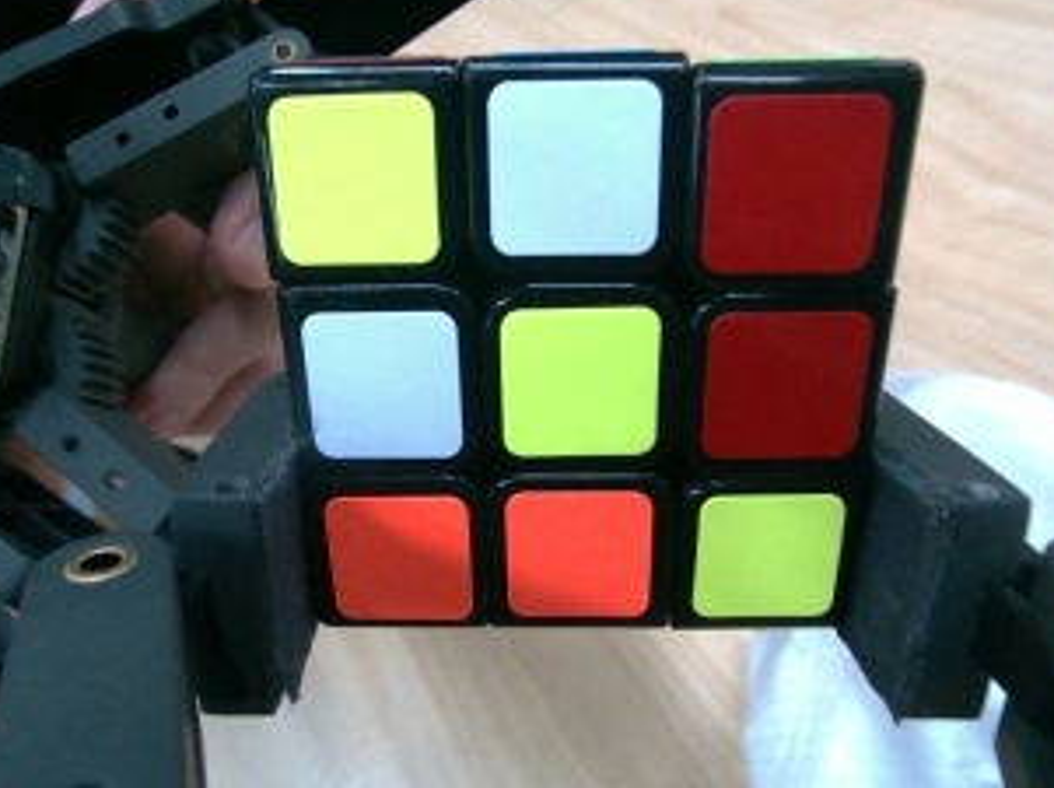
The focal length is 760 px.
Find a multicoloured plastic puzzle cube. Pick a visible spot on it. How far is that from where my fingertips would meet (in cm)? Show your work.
Where the fingertips would meet: at (558, 412), depth ≈ 11.2 cm
Multicoloured plastic puzzle cube: at (586, 229), depth ≈ 7.0 cm
Ahead = object depth − fingertip depth = 7.0 − 11.2 = -4.2 cm
Right of the fingertips ≈ -0.1 cm
Down from the fingertips ≈ -1.9 cm
Straight-line distance = √(ahead² + right² + down²) = √((-4.2)² + (-0.1)² + (-1.9)²) = 4.6 cm
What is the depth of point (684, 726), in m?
0.177
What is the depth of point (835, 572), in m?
0.082
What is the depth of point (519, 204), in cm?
7.0
